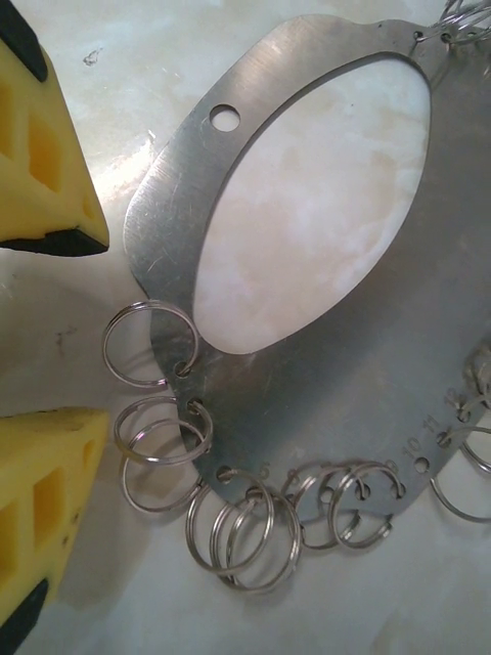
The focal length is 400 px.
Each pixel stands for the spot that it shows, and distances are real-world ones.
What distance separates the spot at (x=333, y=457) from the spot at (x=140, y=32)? 0.137 m
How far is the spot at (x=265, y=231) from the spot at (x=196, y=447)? 0.062 m
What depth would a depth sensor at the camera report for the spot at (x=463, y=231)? 0.125 m
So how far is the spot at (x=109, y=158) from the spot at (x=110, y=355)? 0.056 m
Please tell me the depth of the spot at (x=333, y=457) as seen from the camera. 0.108 m
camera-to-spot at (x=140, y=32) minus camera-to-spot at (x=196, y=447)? 0.022 m
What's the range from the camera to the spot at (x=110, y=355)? 0.104 m
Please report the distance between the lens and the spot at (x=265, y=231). 0.116 m
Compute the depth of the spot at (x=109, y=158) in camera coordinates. 0.113 m
